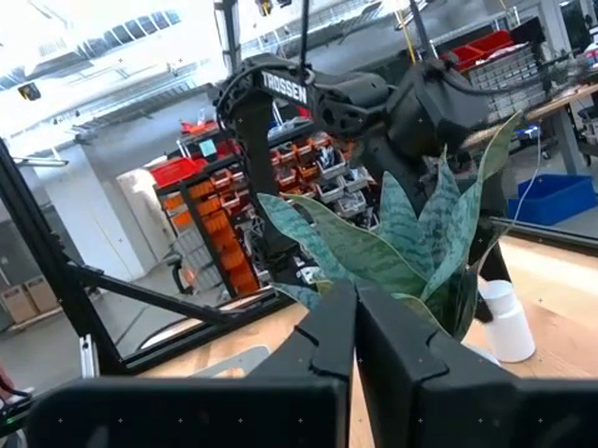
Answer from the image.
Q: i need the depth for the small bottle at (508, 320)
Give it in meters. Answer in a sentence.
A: It's roughly 0.38 metres from the lens.
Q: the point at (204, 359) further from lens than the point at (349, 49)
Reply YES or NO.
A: NO
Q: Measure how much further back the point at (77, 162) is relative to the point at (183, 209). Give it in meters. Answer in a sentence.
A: The gap is 1.90 metres.
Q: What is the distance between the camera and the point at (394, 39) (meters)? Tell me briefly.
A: 4.97 metres from the camera.
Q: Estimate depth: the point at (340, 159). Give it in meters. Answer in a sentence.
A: It's about 2.36 metres away.
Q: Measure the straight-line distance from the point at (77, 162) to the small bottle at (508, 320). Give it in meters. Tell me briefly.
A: Straight line: 5.30 metres.
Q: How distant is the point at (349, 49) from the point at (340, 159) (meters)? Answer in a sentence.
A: They're about 3.15 metres apart.
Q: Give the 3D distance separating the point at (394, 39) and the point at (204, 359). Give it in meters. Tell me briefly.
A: Looks like 5.14 metres.
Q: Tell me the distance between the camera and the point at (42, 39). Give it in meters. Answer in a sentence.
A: It's roughly 3.84 metres from the lens.
